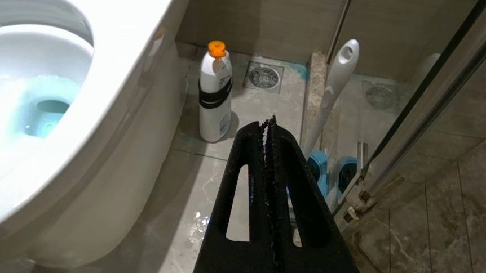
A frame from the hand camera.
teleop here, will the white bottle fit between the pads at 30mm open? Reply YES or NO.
NO
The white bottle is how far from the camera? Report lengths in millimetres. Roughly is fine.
about 730mm
